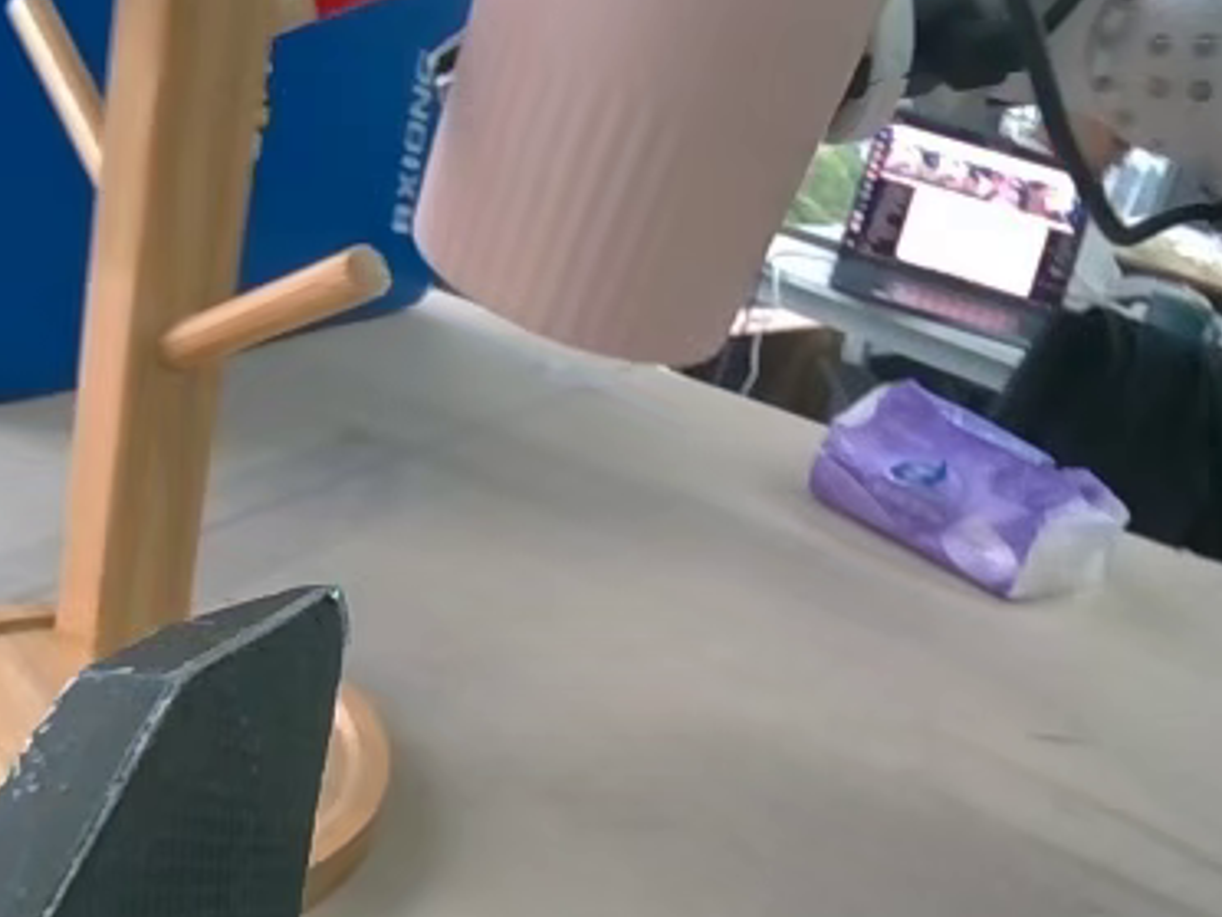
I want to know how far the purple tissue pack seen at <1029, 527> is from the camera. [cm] 55 cm.
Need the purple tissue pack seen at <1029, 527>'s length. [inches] 5 in.
